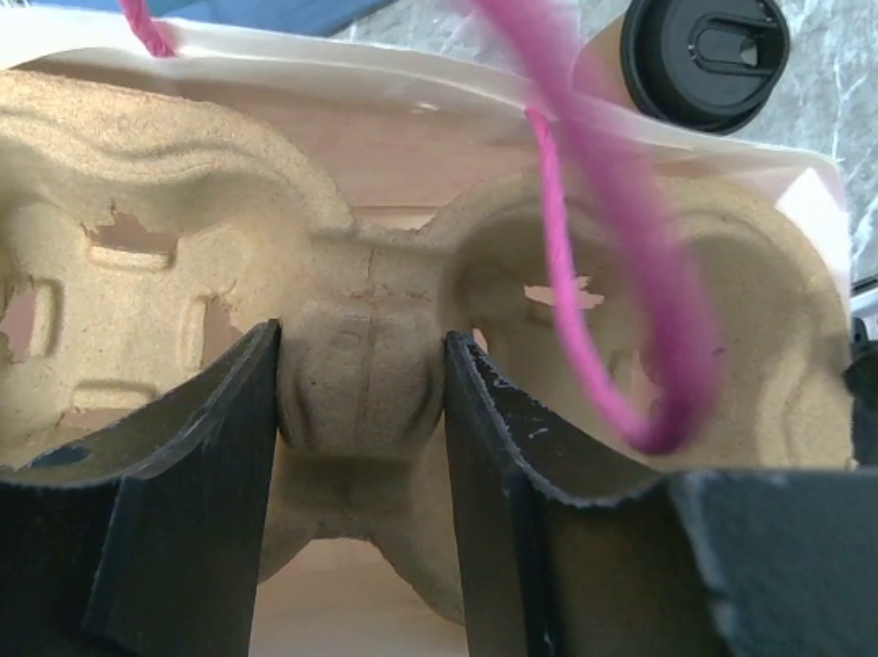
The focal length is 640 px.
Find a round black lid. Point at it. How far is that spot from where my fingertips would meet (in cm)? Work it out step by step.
Where the fingertips would meet: pixel (366, 345), depth: about 14.9 cm
Round black lid: pixel (705, 48), depth: about 31.3 cm
Ahead = object depth - fingertip depth = 31.3 - 14.9 = 16.4 cm
Right of the fingertips: about 16.1 cm
Down from the fingertips: about -12.7 cm
Straight-line distance = sqrt(ahead^2 + right^2 + down^2) = sqrt(16.4^2 + 16.1^2 + (-12.7)^2) = 26.3 cm
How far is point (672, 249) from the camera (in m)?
0.155
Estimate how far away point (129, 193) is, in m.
0.133
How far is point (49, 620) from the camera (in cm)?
5.5
